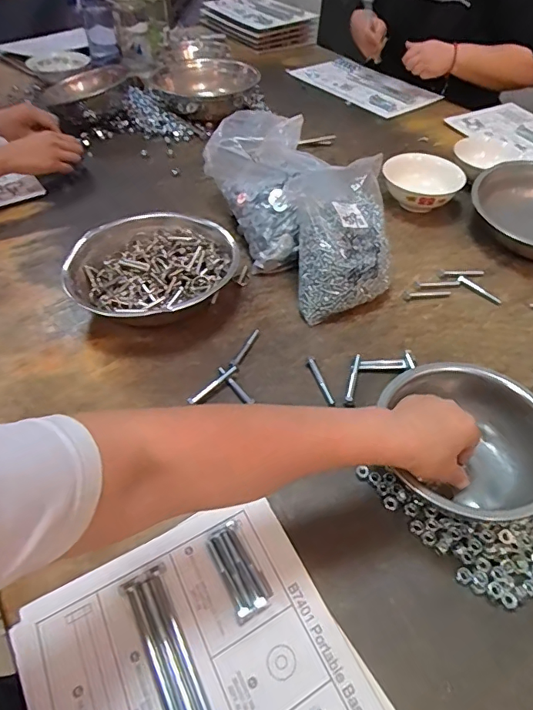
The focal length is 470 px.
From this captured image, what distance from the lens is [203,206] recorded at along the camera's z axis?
0.860 meters

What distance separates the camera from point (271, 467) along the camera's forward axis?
353 mm

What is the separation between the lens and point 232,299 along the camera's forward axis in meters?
0.685

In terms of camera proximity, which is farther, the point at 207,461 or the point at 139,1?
the point at 139,1

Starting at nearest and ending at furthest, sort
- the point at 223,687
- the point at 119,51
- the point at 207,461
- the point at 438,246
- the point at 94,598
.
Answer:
the point at 207,461 < the point at 223,687 < the point at 94,598 < the point at 438,246 < the point at 119,51

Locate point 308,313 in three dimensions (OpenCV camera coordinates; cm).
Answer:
(5.8, -5.9, 65.1)

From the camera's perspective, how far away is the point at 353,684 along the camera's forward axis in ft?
1.258

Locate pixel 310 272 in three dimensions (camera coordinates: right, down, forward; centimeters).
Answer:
(6.1, -11.4, 63.7)

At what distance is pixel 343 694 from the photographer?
38.0 cm

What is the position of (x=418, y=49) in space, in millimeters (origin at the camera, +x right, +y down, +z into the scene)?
(401, -807, 1182)

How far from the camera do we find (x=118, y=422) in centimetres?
30.3

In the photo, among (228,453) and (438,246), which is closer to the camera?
(228,453)

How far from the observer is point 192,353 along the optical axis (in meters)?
0.624

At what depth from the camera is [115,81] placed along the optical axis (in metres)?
1.037

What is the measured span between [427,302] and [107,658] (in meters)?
0.559

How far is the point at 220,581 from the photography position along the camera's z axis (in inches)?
16.92

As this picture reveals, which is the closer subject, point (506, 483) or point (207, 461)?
point (207, 461)

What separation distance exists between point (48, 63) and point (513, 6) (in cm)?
123.1

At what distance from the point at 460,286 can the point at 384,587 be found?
45.5 cm

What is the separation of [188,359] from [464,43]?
1.164 meters

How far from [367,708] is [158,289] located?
51.9 centimetres

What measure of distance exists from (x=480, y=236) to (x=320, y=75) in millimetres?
857

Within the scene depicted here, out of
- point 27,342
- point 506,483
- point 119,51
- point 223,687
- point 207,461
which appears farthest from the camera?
point 119,51
